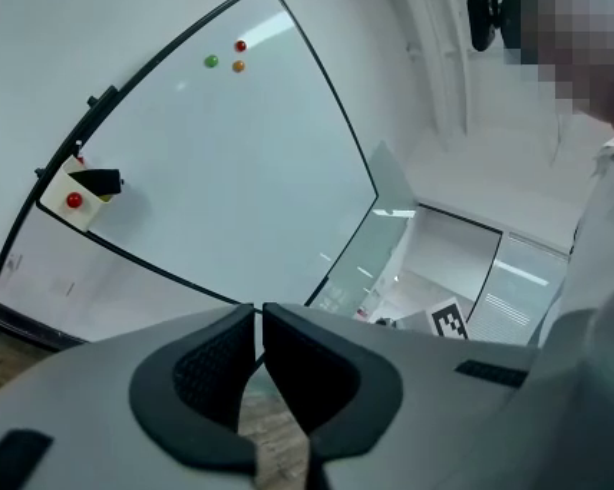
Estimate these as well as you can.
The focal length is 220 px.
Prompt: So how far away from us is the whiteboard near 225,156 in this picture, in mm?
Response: 535 mm

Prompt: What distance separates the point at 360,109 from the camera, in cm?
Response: 139.0 cm

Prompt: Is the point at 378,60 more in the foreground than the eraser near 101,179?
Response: no

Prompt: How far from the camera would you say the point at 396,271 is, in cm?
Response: 360.0 cm

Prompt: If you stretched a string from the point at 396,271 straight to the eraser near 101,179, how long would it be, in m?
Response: 3.841 m

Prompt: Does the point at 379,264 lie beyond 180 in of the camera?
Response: no

